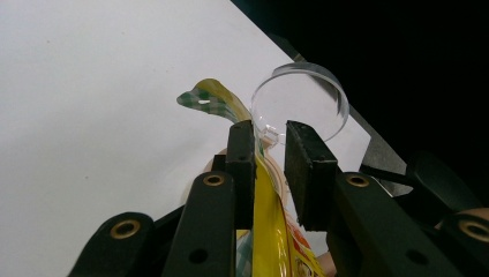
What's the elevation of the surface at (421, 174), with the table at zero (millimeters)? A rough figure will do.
71 mm
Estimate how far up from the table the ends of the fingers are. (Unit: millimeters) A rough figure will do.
196 mm
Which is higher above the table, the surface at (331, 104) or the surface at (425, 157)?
The surface at (331, 104)
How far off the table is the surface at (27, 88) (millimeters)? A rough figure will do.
0 mm
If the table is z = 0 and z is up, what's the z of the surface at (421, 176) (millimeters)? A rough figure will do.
71 mm
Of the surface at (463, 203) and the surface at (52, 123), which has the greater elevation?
The surface at (463, 203)
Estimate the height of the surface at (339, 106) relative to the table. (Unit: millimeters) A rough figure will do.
165 mm
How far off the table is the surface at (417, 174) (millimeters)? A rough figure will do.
69 mm
